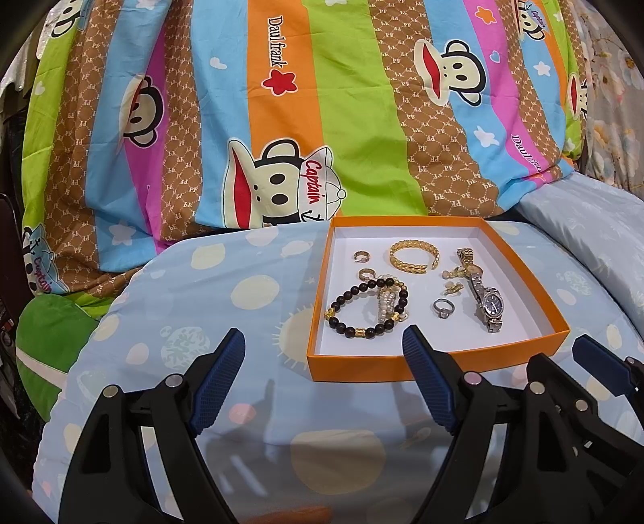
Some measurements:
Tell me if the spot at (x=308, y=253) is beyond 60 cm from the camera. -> no
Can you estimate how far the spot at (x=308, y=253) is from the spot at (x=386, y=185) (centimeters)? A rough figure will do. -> 20
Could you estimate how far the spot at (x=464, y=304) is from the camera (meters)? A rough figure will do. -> 0.20
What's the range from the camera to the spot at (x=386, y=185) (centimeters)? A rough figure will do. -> 40
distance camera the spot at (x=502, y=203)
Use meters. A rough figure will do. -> 0.34
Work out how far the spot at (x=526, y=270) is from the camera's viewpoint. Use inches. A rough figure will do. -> 7
